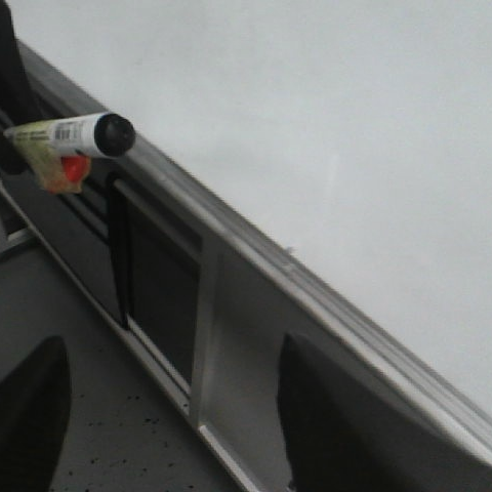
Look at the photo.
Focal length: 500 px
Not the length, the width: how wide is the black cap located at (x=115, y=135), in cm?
1.5 cm
